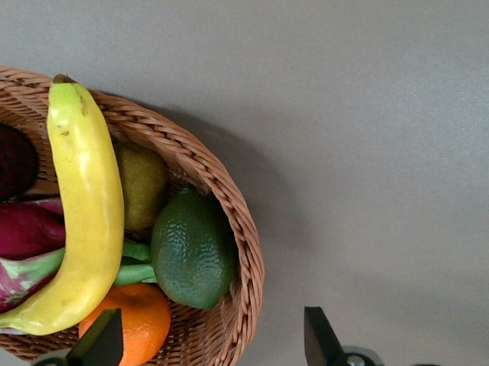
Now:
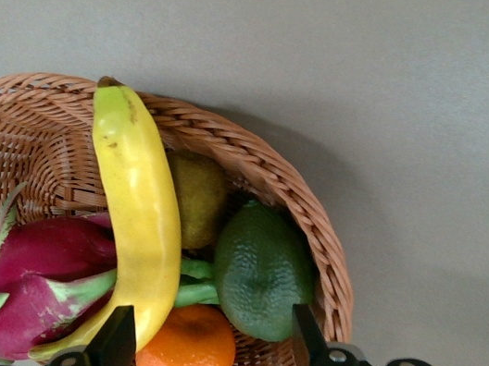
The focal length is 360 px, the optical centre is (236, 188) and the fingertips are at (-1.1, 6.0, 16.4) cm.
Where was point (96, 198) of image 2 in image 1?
[48, 184]
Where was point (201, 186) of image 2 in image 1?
[141, 173]
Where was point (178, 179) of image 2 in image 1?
[122, 167]
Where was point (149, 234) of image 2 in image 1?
[95, 212]
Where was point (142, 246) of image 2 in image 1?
[88, 222]
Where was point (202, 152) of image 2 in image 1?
[145, 145]
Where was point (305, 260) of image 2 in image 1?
[227, 238]
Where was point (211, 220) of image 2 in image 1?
[150, 204]
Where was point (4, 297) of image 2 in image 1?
out of view
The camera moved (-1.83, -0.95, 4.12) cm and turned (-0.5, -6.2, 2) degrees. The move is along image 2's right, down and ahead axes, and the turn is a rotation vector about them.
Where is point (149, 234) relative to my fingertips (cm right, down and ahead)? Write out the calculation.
Same point in image 1: (95, 212)
Lens distortion: small
Corrected for the turn = (95, 212) rotated by (0.5, 6.2, -2) degrees = (139, 212)
Parallax in y = 212 - 234 = -22 px
Pixels from centre = 212 - 188 = 24 px
Depth = (focal length × move down - pixels from centre × move ahead) / parallax = (360 × (-0.95) - 24 × 4.12) / (-22) = (-342 - 98.88) / (-22) = -440.88 / (-22) = 20.0 cm
Right of the camera = (x - centre x) × depth / focal length = (149 - 236) × 20.0 / 360 = -4.8 cm
Down from the camera = (y - centre y) × depth / focal length = (234 - 188) × 20.0 / 360 = 2.6 cm
From the fingertips = (right, down, depth) - fingertips = (-4.8, 2.6, 20.0) - (-1.1, 6.0, 16.4) = (-3.7, -3.4, 3.6) cm
Between the fingers? no
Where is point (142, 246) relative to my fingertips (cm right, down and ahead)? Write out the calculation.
Same point in image 1: (88, 222)
Lens distortion: small
Corrected for the turn = (88, 222) rotated by (0.5, 6.2, -2) degrees = (133, 222)
Parallax in y = 222 - 246 = -24 px
Pixels from centre = 222 - 188 = 34 px
Depth = (focal length × move down - pixels from centre × move ahead) / parallax = (360 × (-0.95) - 34 × 4.12) / (-24) = (-342 - 140.08) / (-24) = -482.08 / (-24) = 20.1 cm
Right of the camera = (x - centre x) × depth / focal length = (142 - 236) × 20.1 / 360 = -5.2 cm
Down from the camera = (y - centre y) × depth / focal length = (246 - 188) × 20.1 / 360 = 3.2 cm
From the fingertips = (right, down, depth) - fingertips = (-5.2, 3.2, 20.1) - (-1.1, 6.0, 16.4) = (-4.1, -2.8, 3.7) cm
Between the fingers? no
